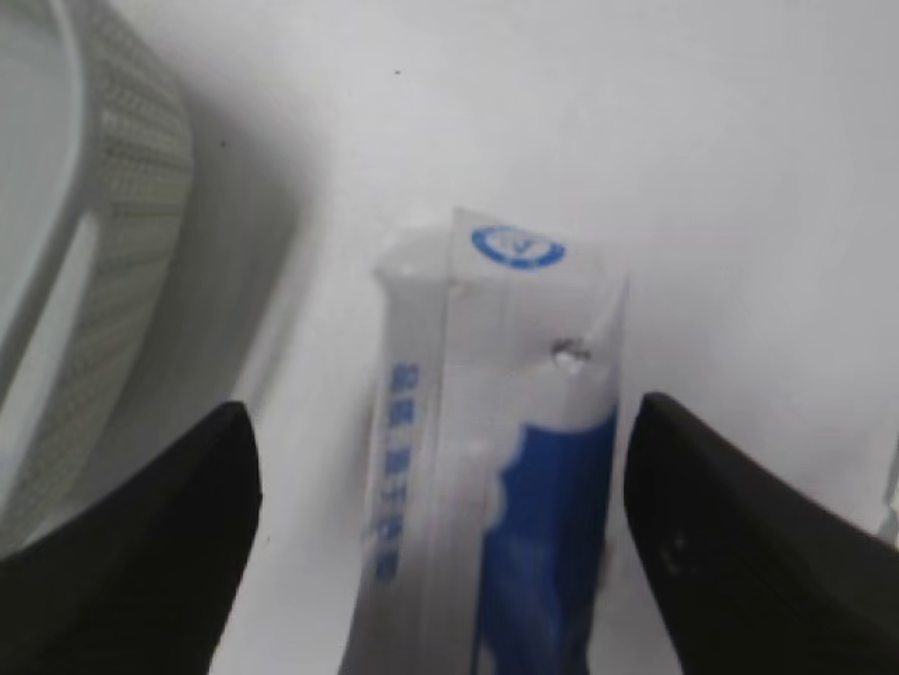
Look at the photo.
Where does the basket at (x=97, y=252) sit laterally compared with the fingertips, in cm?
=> Seen from the wrist camera, the basket at (x=97, y=252) is offset from the fingertips by 6.2 centimetres to the left.
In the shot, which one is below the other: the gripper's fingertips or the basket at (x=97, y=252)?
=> The gripper's fingertips appear below the basket at (x=97, y=252) in the shot.
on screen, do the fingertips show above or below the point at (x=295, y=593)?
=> The fingertips appear above the point at (x=295, y=593) in the camera image.
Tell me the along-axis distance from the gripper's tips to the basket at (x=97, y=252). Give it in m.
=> The axial distance from the jaws to the basket at (x=97, y=252) is 0.021 metres.
